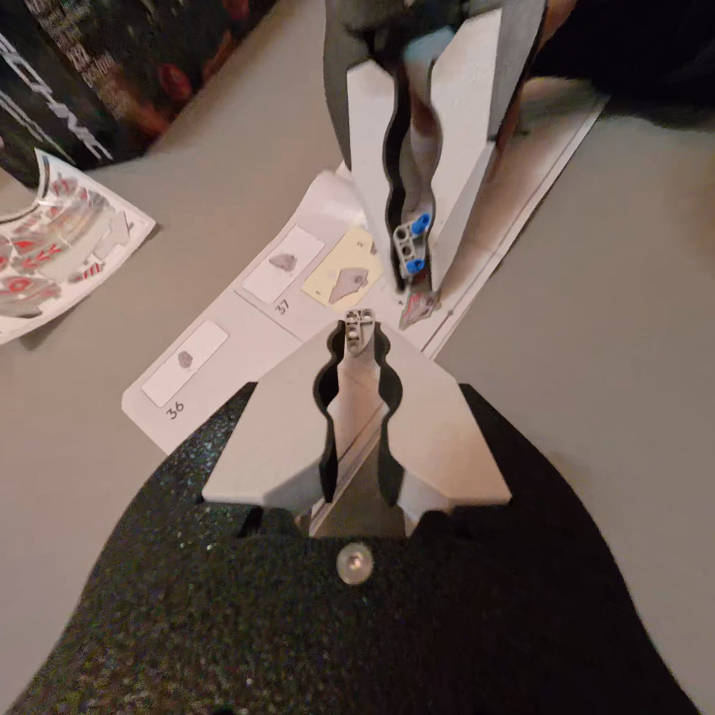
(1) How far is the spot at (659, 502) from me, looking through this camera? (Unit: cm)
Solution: 13.0
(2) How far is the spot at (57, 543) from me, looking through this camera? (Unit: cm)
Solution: 14.7
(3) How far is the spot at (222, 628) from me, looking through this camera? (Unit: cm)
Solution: 4.3
